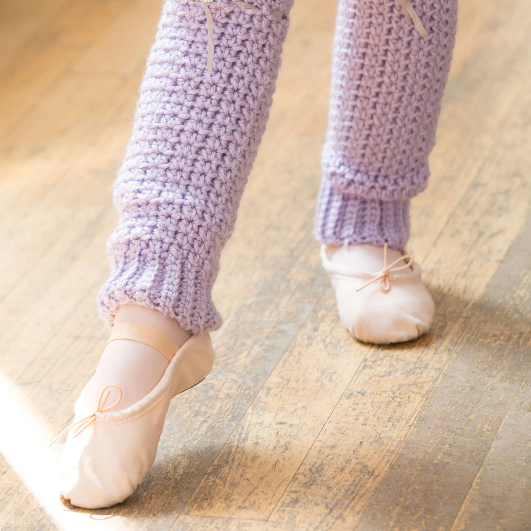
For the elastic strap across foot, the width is 1.4 cm.
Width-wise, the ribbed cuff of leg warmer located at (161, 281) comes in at 8.3 cm.
